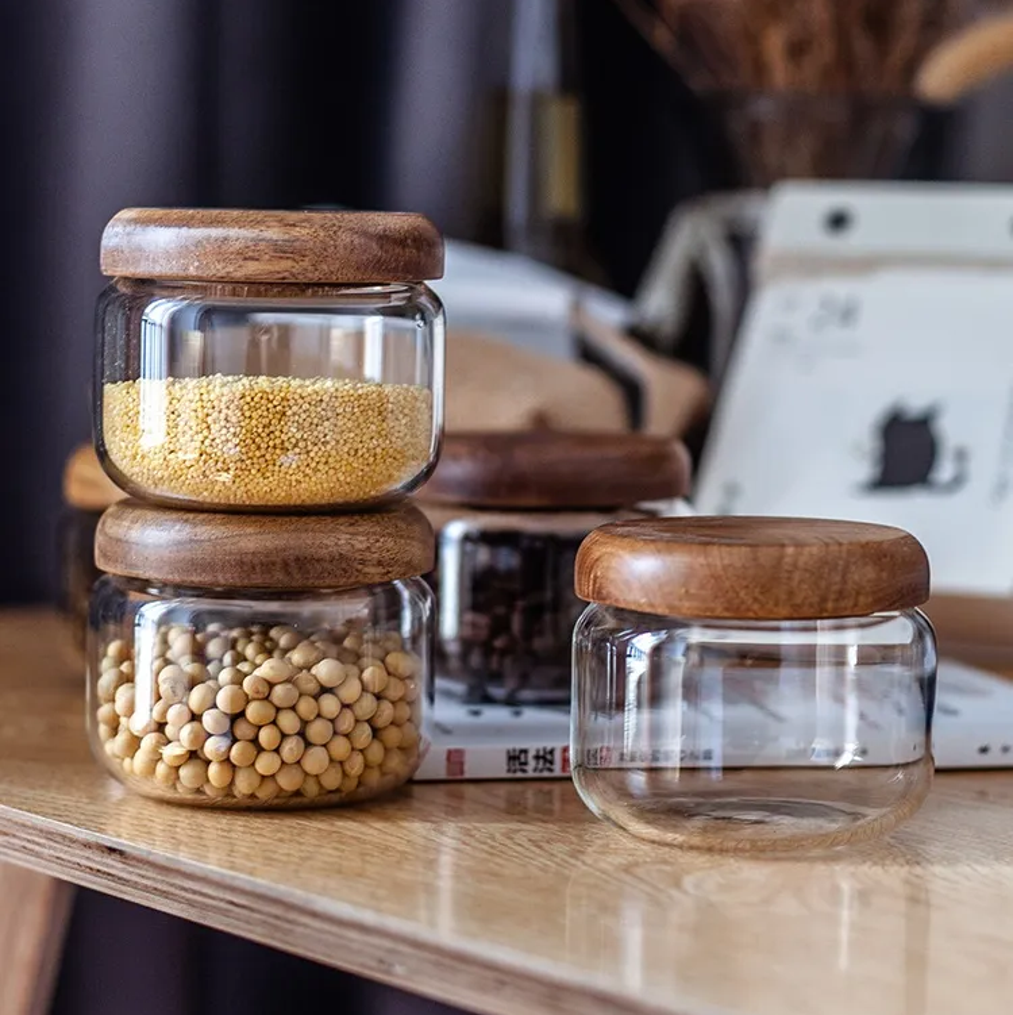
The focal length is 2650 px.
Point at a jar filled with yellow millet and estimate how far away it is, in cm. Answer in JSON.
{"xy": [270, 357], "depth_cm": 73.2}
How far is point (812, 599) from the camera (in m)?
0.68
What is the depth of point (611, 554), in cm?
69.6
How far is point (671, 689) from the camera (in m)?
0.72
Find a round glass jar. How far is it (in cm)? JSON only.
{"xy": [752, 680], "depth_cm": 72.3}
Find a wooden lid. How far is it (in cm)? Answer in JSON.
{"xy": [751, 569], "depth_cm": 67.5}
